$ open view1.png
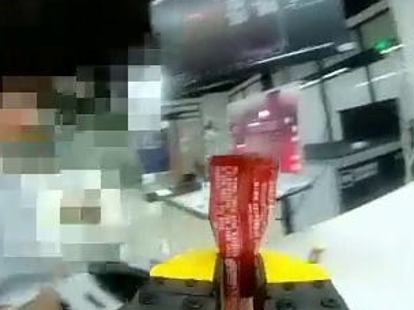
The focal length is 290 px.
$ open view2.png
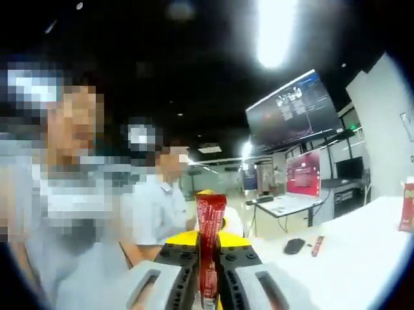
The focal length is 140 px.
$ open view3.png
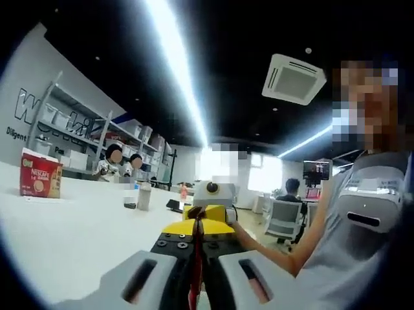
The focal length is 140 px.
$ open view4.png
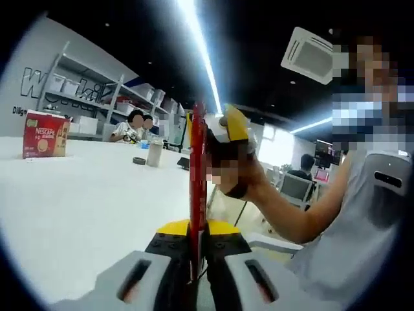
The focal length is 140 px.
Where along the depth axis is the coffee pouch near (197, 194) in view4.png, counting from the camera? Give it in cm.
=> From the lens, the coffee pouch near (197, 194) in view4.png is about 8.4 centimeters away.
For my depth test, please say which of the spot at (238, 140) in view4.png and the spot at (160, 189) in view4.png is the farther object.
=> Comparing the spot at (238, 140) in view4.png with the spot at (160, 189) in view4.png, the object at greater depth is the spot at (160, 189) in view4.png.
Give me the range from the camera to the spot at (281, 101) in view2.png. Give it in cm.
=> Relative to the camera, the spot at (281, 101) in view2.png sits at a depth of 63.8 centimeters.
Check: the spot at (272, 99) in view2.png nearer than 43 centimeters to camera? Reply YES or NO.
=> NO
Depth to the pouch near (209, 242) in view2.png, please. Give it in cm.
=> The depth of the pouch near (209, 242) in view2.png is 9.0 centimeters.
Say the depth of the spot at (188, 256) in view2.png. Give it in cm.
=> The spot at (188, 256) in view2.png is at a depth of 6.8 centimeters.
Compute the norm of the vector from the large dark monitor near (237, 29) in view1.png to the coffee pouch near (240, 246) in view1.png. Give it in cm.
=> In the real scene, the large dark monitor near (237, 29) in view1.png and the coffee pouch near (240, 246) in view1.png are separated by 72.6 centimeters, point to point.
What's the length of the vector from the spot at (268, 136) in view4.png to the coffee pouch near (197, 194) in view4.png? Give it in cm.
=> The straight-line distance between the spot at (268, 136) in view4.png and the coffee pouch near (197, 194) in view4.png is 523.4 centimeters.
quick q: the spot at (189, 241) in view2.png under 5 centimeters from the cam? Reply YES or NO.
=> NO
